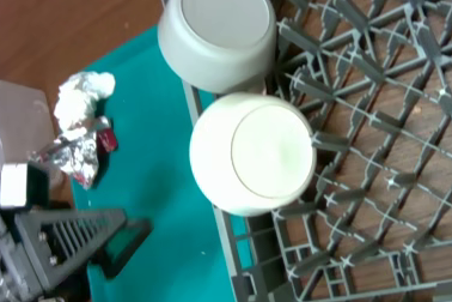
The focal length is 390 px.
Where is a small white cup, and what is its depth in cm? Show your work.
Position in the image: (252, 151)
Endpoints: (190, 154), (315, 154)
Size in the image = 315 - 190 = 125 px
Real size ≈ 11.0 cm
Distance from the camera = focal length · real size / size in the image = 390 · 11.0 / 125 = 34.3 cm
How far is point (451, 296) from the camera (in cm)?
31.5
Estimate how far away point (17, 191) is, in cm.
34.6
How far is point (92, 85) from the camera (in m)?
0.566
